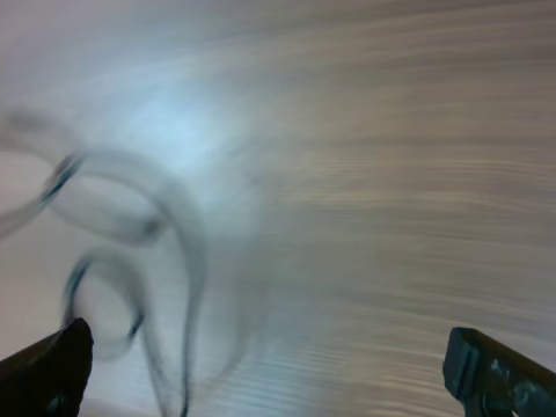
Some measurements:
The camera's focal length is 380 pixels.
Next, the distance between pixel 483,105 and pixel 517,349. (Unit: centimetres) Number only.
18.4
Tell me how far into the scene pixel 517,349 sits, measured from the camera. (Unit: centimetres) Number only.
28.1
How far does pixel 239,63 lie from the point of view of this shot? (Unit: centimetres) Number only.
35.3
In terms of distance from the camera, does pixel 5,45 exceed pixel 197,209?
Yep.
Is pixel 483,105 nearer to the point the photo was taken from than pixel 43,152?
Yep.
